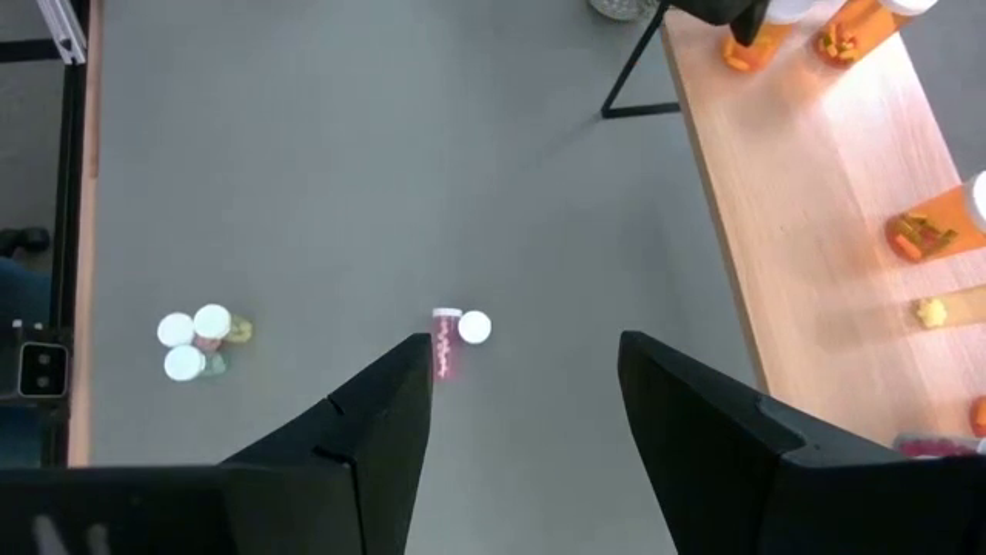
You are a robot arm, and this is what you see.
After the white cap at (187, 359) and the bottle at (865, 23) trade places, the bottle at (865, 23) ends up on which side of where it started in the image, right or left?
left
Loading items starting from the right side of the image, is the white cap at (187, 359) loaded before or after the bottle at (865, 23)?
after
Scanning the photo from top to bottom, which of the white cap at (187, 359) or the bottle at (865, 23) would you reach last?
the white cap
